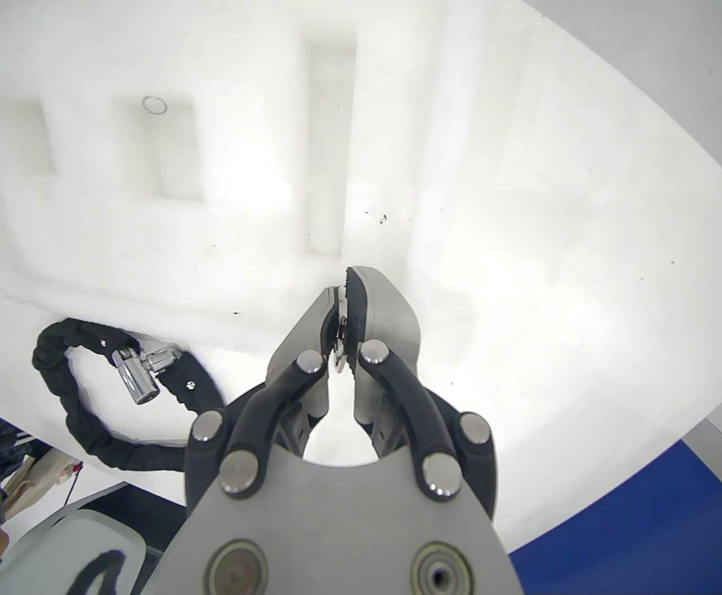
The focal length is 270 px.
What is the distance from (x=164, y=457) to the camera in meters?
0.285

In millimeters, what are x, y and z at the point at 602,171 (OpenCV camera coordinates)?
(152, -72, 153)

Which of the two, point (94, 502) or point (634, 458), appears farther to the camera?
point (94, 502)

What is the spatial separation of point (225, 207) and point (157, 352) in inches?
6.01

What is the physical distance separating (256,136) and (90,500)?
66.6 centimetres

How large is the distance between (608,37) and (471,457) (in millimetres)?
222

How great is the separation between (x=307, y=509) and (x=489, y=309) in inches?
7.35

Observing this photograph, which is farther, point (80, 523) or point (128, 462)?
point (80, 523)

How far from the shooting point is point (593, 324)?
19.6cm

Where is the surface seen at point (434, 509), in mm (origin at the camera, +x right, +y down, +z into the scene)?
(17, 45, 54)

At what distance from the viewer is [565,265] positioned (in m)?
0.180

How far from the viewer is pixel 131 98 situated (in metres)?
0.141

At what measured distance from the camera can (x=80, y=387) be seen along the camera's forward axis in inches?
10.96

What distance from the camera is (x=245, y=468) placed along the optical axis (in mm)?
57

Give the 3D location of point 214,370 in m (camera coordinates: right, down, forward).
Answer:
(-0.130, 0.076, 0.251)

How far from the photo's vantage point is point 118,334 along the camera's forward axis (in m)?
0.223

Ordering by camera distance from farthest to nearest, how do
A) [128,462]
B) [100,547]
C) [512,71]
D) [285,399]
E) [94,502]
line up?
[94,502]
[100,547]
[128,462]
[512,71]
[285,399]

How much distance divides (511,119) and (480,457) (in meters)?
0.171

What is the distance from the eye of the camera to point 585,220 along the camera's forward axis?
0.166 metres

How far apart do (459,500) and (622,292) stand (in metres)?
0.219

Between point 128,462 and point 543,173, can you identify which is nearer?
point 543,173

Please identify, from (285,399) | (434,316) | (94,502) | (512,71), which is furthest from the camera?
(94,502)

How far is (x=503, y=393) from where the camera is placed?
0.760 ft
